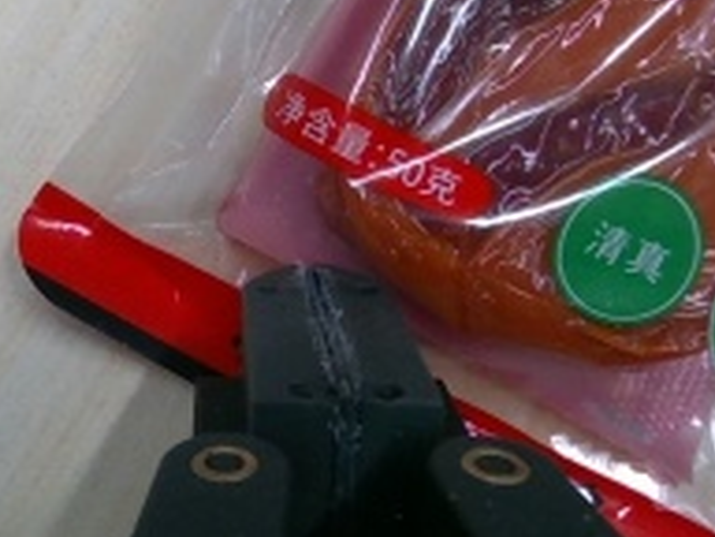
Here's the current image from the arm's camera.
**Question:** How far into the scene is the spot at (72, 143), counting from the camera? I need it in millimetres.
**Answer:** about 120 millimetres

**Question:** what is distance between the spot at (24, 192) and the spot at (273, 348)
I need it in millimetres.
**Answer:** about 58 millimetres

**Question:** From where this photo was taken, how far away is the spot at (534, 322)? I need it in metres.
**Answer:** about 0.11 metres

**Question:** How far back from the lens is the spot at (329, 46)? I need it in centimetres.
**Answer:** about 11 centimetres

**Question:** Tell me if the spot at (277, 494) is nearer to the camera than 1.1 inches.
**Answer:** no

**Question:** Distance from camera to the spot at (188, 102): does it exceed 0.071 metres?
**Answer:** yes

